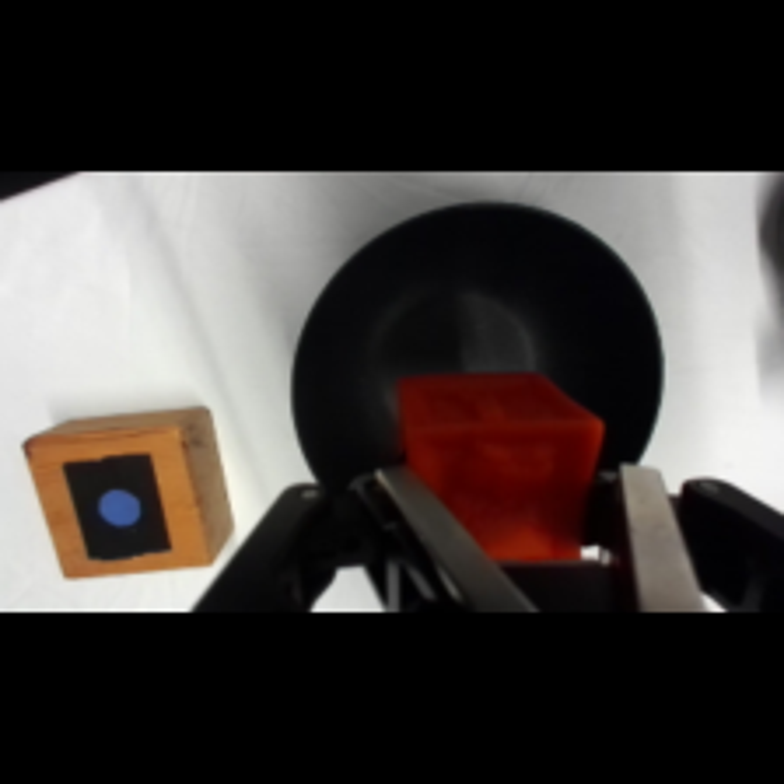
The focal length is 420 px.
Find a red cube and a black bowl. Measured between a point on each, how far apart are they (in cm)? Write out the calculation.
Red cube: pixel (512, 460), depth: about 12.1 cm
Black bowl: pixel (474, 288), depth: about 24.9 cm
Offset across the image: about 8.3 cm
Depth offset = 24.9 - 12.1 = 12.8 cm
Total distance = sqrt(offset across the image^2 + depth offset^2) = sqrt(8.3^2 + 12.8^2) = 15.3 cm
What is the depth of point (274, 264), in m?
0.246
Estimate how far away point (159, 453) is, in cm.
23.3
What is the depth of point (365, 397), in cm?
25.6
